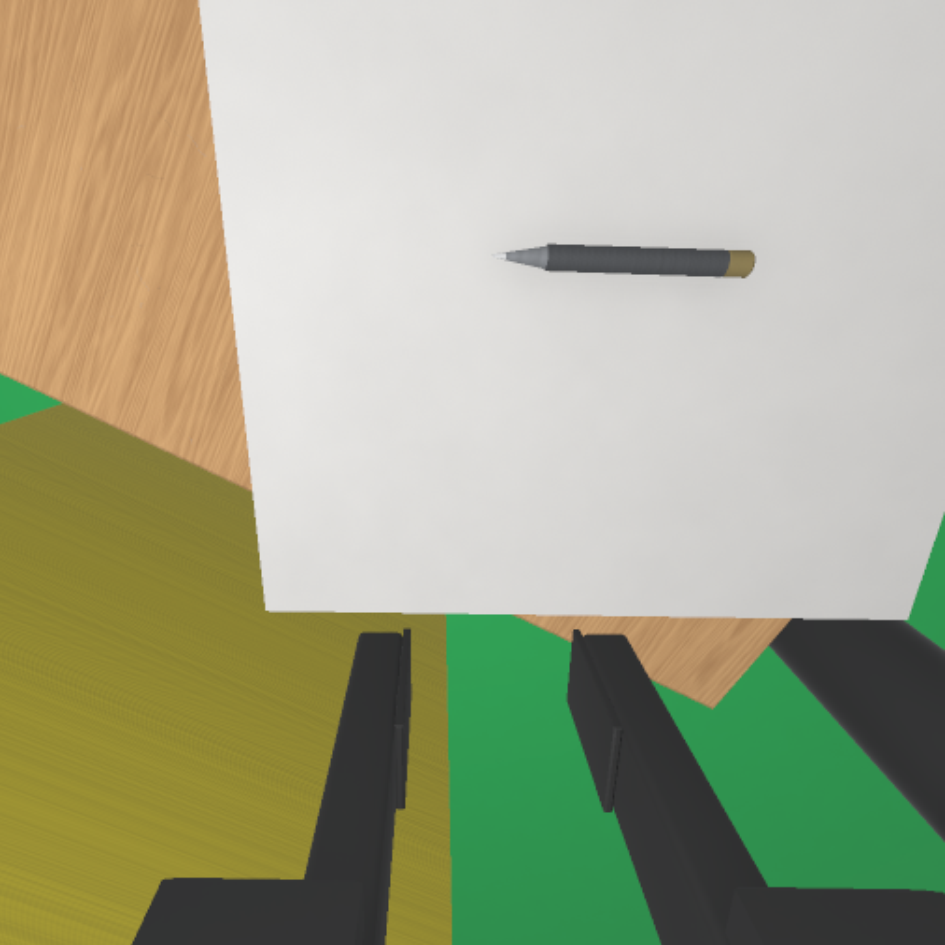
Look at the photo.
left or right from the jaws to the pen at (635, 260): right
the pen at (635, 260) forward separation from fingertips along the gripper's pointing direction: 17.7 cm
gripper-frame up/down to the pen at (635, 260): up 7.6 cm
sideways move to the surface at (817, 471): right 17.6 cm
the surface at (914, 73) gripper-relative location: right 17.5 cm, up 14.4 cm, forward 18.5 cm
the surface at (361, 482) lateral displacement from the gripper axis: left 4.6 cm
